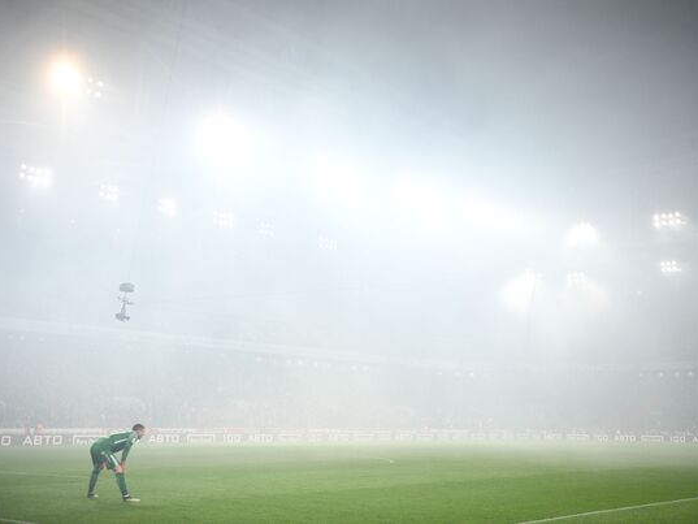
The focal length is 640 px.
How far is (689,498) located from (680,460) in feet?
48.9

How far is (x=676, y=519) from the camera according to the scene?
11.1 metres

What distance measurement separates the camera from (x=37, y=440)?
34523 millimetres

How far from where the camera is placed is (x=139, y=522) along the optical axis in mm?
10670

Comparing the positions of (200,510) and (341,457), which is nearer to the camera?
(200,510)

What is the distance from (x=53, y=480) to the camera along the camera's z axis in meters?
17.1

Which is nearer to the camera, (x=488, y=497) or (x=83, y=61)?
(x=488, y=497)

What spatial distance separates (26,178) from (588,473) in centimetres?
3737

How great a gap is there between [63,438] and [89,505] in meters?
25.7

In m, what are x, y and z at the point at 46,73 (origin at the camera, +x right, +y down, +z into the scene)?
(-15.45, -9.62, 33.19)

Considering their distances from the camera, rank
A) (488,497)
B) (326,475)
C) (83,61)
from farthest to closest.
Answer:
(83,61) > (326,475) > (488,497)

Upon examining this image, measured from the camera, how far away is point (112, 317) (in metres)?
47.5

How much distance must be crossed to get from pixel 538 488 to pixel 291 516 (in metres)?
7.48

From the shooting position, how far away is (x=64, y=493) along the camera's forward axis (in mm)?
14370

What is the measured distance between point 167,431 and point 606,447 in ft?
90.6

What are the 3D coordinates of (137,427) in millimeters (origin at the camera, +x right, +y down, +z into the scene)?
(-4101, 3201, 12553)

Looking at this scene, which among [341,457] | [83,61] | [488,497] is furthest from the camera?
[83,61]

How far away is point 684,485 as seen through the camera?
1675cm

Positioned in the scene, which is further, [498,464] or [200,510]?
[498,464]

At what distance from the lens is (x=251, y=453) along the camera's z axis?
1159 inches

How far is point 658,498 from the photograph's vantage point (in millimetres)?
14030

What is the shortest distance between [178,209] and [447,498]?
38.1 m

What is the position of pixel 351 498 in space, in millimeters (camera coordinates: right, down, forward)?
(61, 5153, 13994)
